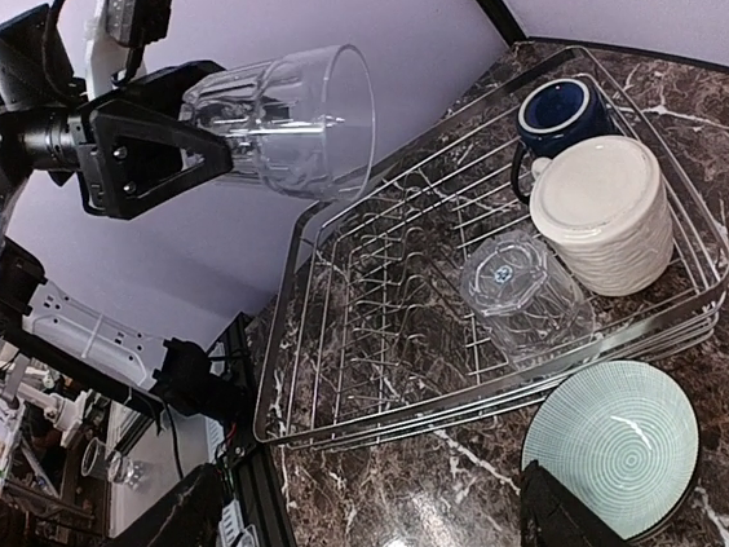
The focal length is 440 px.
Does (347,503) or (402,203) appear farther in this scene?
(402,203)

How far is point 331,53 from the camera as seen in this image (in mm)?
191

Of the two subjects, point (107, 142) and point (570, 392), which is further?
point (570, 392)

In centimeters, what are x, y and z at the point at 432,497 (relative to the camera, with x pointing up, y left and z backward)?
(-19.6, -5.9, -35.2)

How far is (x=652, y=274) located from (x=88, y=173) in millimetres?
381

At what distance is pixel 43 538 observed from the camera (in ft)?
6.302

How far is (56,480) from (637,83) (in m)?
4.143

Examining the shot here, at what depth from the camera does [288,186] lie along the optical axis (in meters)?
0.216

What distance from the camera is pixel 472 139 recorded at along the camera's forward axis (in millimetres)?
600

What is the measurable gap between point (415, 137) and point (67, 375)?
792 mm

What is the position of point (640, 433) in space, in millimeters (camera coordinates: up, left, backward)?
(-98, -168, -222)

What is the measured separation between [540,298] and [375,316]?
0.952 feet

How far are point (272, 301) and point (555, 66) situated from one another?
57.0cm

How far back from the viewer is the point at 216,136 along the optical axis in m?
0.206

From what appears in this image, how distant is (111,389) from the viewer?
761 mm

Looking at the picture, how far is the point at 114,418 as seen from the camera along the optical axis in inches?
39.49

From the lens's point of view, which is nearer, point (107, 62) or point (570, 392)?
point (107, 62)

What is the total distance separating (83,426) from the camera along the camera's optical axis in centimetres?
113.6

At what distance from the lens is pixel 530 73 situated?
0.398 meters

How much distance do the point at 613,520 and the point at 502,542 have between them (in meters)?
0.120

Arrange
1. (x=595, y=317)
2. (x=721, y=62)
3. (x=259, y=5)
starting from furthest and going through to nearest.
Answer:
(x=259, y=5)
(x=721, y=62)
(x=595, y=317)

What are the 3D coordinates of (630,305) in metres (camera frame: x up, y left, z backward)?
(-0.027, -0.219, -0.320)

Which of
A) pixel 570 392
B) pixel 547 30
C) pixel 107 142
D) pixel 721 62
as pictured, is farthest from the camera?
pixel 547 30
